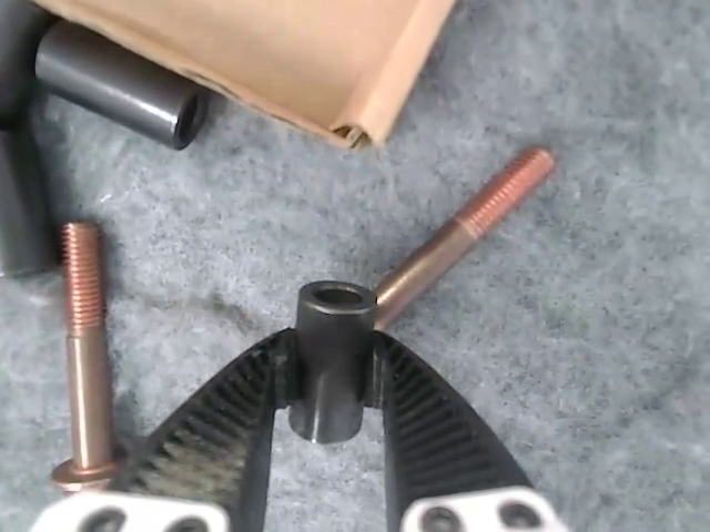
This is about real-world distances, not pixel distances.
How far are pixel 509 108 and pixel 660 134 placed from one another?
4.3cm

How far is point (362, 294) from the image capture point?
121 millimetres

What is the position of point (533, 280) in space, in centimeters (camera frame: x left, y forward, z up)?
(-4.8, 14.3, -0.4)

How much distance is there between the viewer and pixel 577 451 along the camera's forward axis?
0.15 meters

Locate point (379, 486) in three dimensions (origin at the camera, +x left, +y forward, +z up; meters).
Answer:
(-0.004, 0.149, -0.065)

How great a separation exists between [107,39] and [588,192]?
0.13 m

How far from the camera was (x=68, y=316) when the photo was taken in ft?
0.44

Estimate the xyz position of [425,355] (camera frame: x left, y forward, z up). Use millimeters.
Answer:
(-17, 145, -26)

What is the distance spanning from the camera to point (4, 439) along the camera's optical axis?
0.14 metres

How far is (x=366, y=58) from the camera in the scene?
0.426 ft

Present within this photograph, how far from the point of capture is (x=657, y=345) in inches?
5.73

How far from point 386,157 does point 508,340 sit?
0.208 ft

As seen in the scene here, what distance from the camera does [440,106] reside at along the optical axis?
0.14m

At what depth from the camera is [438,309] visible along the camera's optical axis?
14.4cm

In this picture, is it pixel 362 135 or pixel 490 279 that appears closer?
pixel 362 135

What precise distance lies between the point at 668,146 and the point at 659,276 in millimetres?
36

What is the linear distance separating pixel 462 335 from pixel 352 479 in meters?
0.05

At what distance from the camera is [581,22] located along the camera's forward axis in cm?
13.6

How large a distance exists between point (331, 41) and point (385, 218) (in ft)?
0.16

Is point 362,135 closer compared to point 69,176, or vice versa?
point 362,135
